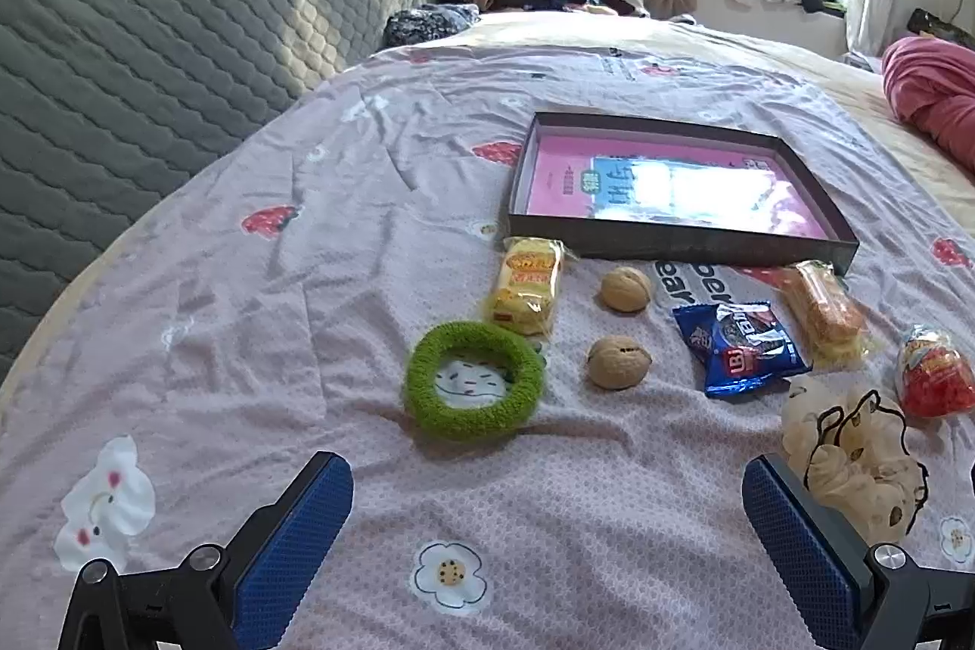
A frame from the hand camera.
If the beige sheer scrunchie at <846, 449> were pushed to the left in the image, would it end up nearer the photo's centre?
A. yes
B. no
A.

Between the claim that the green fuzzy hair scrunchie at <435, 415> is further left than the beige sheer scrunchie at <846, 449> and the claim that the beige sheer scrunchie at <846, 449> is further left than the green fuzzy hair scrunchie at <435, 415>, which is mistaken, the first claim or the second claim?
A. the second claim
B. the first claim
A.

